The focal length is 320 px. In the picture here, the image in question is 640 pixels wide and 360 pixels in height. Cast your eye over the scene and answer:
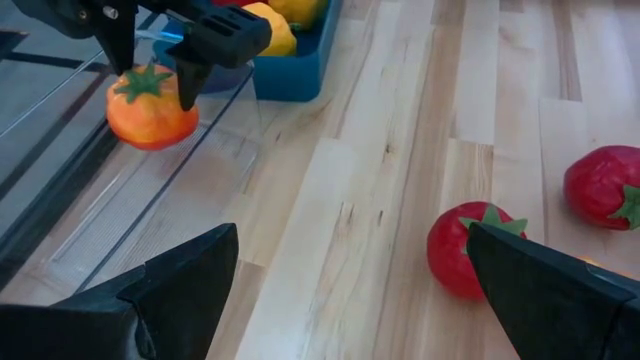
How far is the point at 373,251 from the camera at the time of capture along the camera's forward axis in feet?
0.909

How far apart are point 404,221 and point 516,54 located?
27.0 centimetres

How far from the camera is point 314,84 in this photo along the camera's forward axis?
1.168ft

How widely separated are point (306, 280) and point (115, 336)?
22.3 centimetres

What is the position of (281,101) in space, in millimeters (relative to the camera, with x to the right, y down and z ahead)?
(-49, -96, 381)

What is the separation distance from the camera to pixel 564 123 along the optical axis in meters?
0.331

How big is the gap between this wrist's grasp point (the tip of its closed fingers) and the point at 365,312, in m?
0.166

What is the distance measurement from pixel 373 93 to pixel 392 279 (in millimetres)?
214

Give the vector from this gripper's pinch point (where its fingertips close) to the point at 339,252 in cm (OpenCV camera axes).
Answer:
(0.4, 4.0, 17.0)

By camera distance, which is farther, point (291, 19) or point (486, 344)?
point (291, 19)

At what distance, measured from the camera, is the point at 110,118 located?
0.903 feet

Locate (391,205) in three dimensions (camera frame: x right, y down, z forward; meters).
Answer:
(0.063, 0.020, 0.299)

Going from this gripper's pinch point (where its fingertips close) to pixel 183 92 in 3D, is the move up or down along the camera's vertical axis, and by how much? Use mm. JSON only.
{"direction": "up", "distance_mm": 93}

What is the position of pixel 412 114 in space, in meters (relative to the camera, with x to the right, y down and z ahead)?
(0.098, -0.075, 0.354)

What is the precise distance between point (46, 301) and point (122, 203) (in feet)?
0.333

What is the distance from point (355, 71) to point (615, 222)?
291 mm

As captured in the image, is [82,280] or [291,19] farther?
[291,19]

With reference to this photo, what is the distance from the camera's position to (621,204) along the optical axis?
0.757 ft

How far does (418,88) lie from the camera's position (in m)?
0.373

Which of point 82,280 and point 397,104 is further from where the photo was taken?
point 397,104

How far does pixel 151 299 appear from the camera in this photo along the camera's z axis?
63mm

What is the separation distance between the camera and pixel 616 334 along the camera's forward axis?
58 millimetres

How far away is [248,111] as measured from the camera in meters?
0.377

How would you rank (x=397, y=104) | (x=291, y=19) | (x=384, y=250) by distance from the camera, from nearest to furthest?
(x=384, y=250)
(x=397, y=104)
(x=291, y=19)

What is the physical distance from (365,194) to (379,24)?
26.9 cm

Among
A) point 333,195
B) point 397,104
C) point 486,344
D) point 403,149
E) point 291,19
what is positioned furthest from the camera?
point 291,19

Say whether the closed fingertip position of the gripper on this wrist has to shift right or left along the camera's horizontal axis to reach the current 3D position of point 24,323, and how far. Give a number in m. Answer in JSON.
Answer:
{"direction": "left", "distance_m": 0.047}
